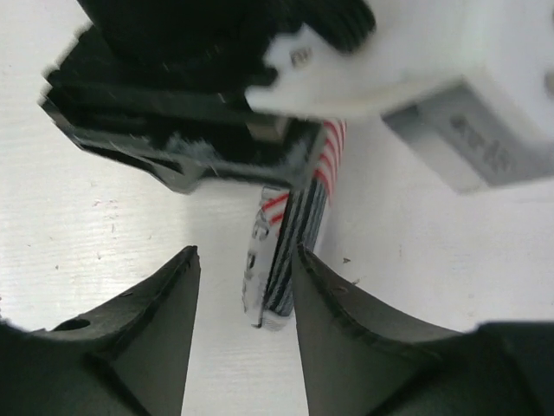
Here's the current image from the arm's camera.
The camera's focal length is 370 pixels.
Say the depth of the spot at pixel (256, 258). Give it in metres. Roughly 0.192 metres.
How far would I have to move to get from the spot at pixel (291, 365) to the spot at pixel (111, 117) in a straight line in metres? Straight line: 0.192 metres.
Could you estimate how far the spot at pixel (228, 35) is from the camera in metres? Close to 0.098 metres.
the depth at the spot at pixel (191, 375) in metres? Estimated at 0.239 metres.
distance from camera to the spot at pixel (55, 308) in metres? Depth: 0.233 metres.
